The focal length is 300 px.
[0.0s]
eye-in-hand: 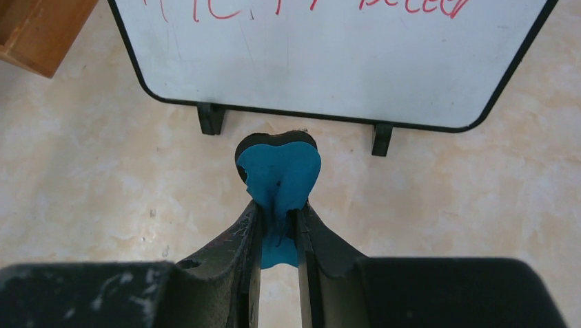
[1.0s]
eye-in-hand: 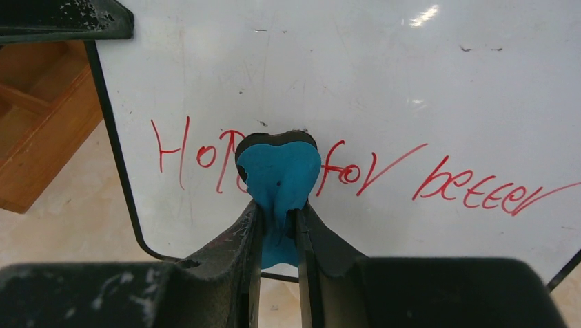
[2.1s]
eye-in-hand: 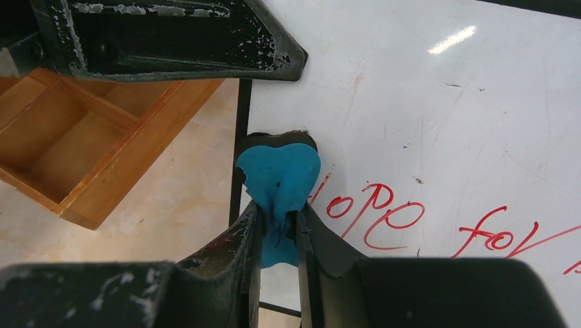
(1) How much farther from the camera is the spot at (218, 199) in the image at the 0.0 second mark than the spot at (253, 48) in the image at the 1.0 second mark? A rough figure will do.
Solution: 5 inches
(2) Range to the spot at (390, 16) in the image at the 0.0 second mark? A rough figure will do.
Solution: roughly 8 inches
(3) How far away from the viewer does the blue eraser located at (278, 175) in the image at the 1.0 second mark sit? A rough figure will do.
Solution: roughly 5 inches
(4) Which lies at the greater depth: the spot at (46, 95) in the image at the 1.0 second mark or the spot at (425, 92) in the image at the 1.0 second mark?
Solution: the spot at (46, 95) in the image at the 1.0 second mark
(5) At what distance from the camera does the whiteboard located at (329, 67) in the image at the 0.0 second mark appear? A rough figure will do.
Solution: roughly 9 inches
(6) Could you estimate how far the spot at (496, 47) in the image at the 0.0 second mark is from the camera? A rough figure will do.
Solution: roughly 8 inches
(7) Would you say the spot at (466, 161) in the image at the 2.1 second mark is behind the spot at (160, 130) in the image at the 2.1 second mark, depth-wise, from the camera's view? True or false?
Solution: false
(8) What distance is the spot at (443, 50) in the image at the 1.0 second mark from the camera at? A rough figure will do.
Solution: roughly 5 inches
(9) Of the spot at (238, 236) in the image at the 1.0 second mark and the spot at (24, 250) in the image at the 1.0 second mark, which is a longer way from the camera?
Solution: the spot at (24, 250) in the image at the 1.0 second mark
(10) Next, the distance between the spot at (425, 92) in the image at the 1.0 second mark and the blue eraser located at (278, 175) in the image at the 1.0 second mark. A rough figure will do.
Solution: roughly 3 inches
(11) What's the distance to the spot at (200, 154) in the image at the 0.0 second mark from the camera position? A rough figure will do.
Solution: roughly 11 inches
